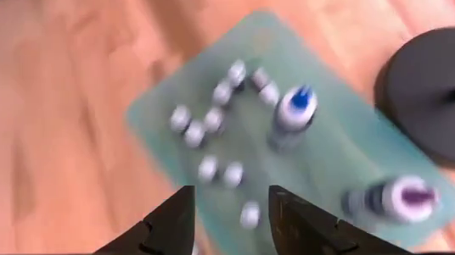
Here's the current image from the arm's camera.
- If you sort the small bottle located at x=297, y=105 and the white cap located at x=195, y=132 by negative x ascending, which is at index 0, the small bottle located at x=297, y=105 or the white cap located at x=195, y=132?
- the small bottle
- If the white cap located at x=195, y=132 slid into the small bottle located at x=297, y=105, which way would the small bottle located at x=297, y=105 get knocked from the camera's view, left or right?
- right
